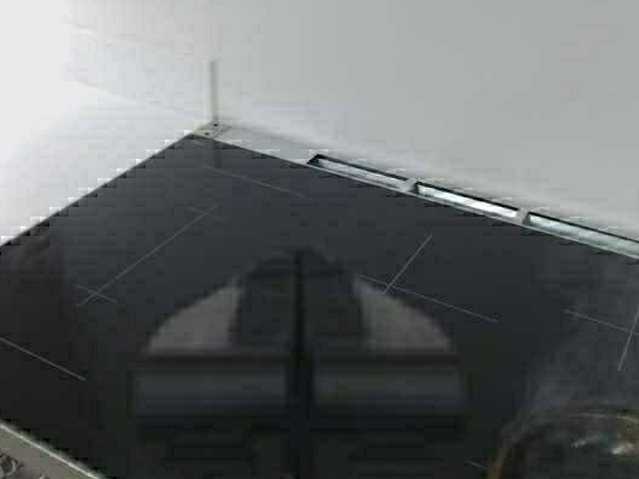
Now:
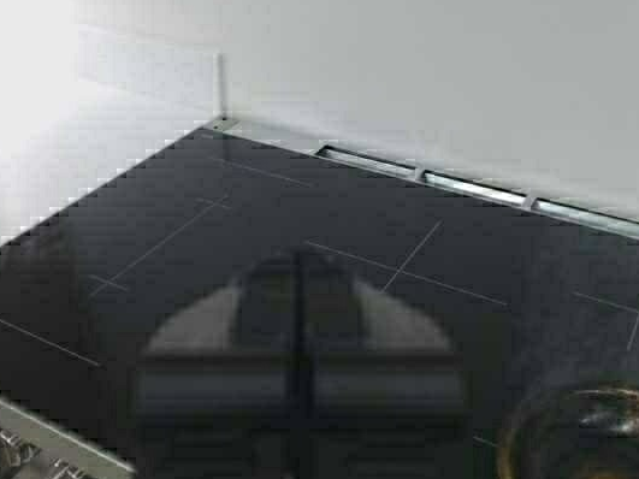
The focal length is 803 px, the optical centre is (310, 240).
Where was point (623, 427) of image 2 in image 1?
[614, 451]
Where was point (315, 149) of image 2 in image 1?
[306, 159]
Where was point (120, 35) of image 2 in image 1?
[112, 39]
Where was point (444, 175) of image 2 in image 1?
[435, 186]
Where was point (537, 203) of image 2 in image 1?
[529, 218]
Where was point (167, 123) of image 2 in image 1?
[158, 128]
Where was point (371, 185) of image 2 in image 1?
[362, 197]
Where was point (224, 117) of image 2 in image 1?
[215, 123]
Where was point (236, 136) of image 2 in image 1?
[227, 144]
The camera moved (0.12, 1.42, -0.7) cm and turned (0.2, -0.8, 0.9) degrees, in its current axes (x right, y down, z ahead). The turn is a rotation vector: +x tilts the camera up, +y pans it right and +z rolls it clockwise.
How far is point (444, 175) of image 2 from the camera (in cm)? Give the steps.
Same point in image 1: (435, 186)
Lens distortion: small
Corrected for the turn = (435, 186) rotated by (-0.2, 0.8, -0.9) degrees = (446, 187)
Parallax in y = 187 − 175 = 12 px
Pixels from centre = 187 − 240 = -53 px
Depth = (focal length × move down − pixels from centre × move ahead) / parallax = (803 × 1.42 − (-53) × (-0.7)) / 12 = (1140.26 − 37.1) / 12 = 1103.16 / 12 = 91.9 cm
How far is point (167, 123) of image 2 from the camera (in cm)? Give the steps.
Same point in image 1: (158, 128)
Lens distortion: small
Corrected for the turn = (158, 128) rotated by (-0.2, 0.8, -0.9) degrees = (168, 133)
Parallax in y = 133 − 123 = 10 px
Pixels from centre = 133 − 240 = -107 px
Depth = (focal length × move down − pixels from centre × move ahead) / parallax = (803 × 1.42 − (-107) × (-0.7)) / 10 = (1140.26 − 74.9) / 10 = 1065.36 / 10 = 106.5 cm
